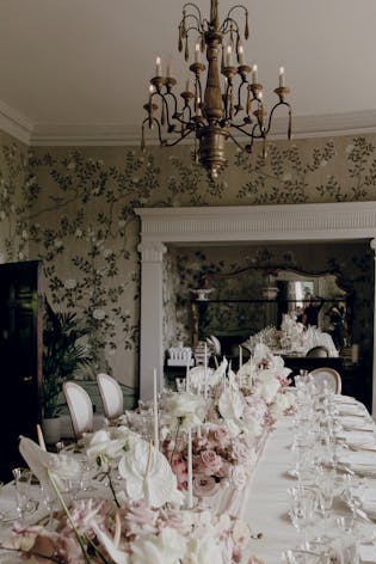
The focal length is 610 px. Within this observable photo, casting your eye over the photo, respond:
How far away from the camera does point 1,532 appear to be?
5.19ft

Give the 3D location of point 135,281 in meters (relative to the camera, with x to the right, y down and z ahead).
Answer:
(-0.52, 0.00, 6.01)

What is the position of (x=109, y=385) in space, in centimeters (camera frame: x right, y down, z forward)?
(-55, 72, 420)

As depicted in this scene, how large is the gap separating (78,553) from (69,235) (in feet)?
17.4

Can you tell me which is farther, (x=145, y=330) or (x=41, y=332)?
(x=145, y=330)

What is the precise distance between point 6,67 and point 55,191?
5.47ft

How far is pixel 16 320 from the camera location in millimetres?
5261

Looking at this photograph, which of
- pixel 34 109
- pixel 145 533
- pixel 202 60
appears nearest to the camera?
pixel 145 533

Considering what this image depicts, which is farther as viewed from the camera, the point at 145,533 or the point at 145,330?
the point at 145,330

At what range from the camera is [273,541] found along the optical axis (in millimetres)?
1688

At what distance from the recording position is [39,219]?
20.2 feet

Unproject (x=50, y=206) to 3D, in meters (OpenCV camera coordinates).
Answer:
(-1.39, -0.76, 6.16)

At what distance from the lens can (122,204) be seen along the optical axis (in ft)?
20.0

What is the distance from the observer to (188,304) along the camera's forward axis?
22.1ft

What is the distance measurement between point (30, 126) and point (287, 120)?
246 cm

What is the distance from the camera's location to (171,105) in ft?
18.1

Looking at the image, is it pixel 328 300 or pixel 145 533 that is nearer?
pixel 145 533

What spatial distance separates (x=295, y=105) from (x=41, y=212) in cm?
266

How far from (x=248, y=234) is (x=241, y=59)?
3.32 meters

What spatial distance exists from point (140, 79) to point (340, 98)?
172 centimetres

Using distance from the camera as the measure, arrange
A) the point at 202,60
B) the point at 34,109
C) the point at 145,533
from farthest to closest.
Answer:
the point at 34,109
the point at 202,60
the point at 145,533

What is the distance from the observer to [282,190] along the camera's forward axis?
5.87m

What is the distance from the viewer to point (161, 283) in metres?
5.99
